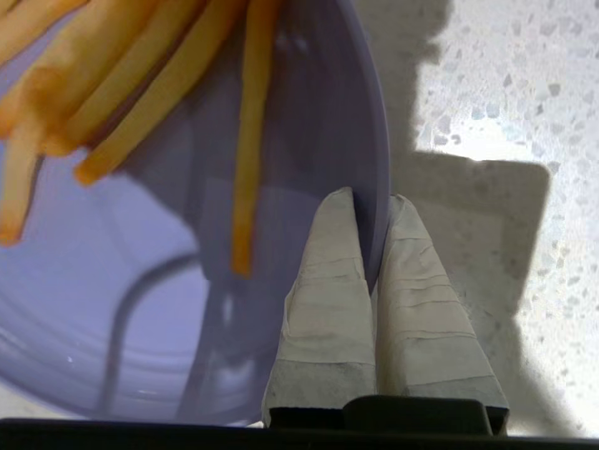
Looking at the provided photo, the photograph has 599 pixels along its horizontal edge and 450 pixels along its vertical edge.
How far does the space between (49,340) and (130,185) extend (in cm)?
8.4

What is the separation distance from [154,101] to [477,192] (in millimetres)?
122

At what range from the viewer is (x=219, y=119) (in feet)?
0.51

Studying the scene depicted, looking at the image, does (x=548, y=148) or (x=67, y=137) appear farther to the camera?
(x=67, y=137)

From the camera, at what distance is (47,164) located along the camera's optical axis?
17.9 cm

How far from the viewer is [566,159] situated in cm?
12.1

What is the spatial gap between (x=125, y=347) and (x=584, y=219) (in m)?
0.20

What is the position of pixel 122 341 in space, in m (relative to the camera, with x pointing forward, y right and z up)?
(0.192, -0.082, -0.054)

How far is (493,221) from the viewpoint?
0.430 ft

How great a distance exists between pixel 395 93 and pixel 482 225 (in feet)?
0.17

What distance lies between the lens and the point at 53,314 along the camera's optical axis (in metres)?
0.19

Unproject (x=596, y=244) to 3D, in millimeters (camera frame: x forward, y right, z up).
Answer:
(127, 99, -7)

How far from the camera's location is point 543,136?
120 mm

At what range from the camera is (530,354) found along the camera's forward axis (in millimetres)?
143

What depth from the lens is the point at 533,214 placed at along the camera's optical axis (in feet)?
0.42

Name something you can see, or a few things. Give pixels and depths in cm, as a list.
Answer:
- fries (114,94): 16.2 cm
